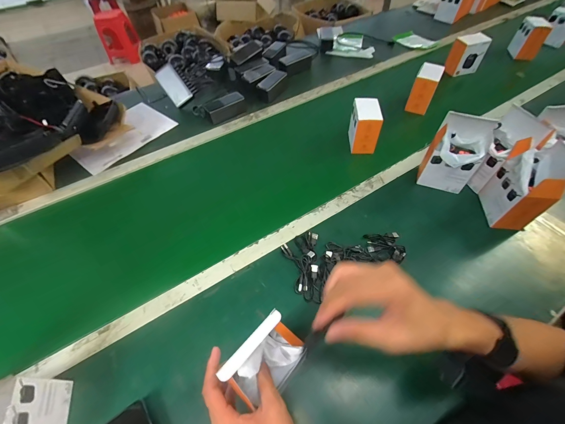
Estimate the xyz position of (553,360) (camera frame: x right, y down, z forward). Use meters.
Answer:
(0.344, 0.189, 0.328)

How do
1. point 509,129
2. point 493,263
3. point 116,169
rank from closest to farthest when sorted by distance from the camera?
1. point 493,263
2. point 509,129
3. point 116,169

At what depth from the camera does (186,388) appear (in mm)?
415

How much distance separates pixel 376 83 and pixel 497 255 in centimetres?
66.2

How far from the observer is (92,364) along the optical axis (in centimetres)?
43.7

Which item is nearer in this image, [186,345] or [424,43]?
[186,345]

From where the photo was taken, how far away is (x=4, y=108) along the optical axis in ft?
2.15

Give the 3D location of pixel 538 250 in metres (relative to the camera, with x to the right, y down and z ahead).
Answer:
(0.530, 0.080, 0.532)

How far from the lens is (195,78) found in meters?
0.91

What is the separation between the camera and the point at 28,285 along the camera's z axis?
788 mm

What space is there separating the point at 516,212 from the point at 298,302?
1.555ft

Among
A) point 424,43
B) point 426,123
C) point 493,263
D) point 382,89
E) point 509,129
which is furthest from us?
point 424,43

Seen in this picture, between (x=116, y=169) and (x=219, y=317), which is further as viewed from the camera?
(x=116, y=169)

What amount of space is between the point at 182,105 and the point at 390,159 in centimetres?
75.4

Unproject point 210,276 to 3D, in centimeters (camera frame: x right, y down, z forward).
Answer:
(-14.8, 13.2, 52.6)

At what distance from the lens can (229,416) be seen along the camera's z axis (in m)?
0.29

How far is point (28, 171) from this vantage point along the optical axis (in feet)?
1.96

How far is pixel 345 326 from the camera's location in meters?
0.26

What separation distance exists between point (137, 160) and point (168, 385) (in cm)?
58.1

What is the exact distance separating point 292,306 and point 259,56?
973 mm

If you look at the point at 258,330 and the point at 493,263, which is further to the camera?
the point at 493,263

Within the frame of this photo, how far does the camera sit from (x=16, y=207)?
644 mm

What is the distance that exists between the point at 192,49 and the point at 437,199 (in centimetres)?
189.6
